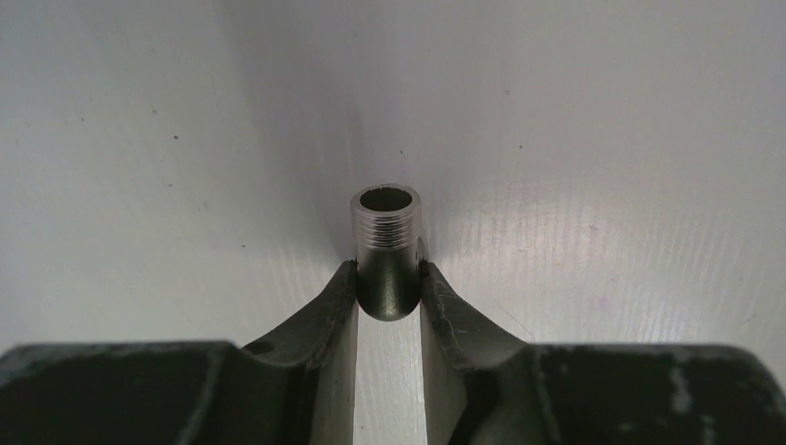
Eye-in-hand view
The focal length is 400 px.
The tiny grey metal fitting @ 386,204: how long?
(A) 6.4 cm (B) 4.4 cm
(B)
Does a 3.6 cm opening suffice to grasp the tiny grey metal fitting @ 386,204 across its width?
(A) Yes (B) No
(A)
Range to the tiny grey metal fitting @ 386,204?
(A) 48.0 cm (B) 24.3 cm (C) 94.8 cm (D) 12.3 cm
(D)
